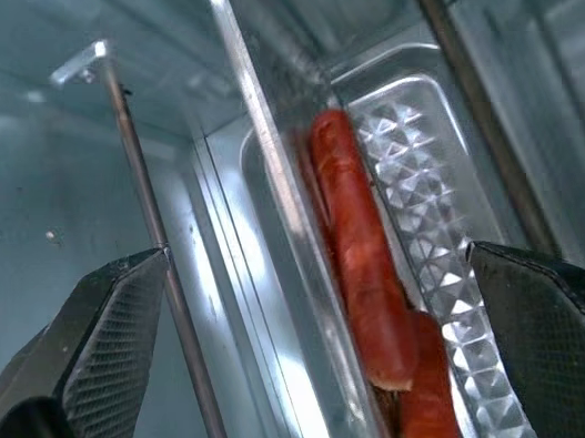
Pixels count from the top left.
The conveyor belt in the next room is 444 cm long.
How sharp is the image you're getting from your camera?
Somewhat soft and slightly blurry

Distance of the spot at (427, 159) from the lens, in mm? Answer in a sentence.
From the viewpoint of this photo, the spot at (427, 159) is 283 millimeters away.

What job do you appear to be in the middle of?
Reaching into a container to pick up food

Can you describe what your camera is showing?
Two dark, ridged gripper fingers are positioned over a shiny container area with reddish sausages lying beside a clear divider and a textured silvery surface.

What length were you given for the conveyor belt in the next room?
444 cm

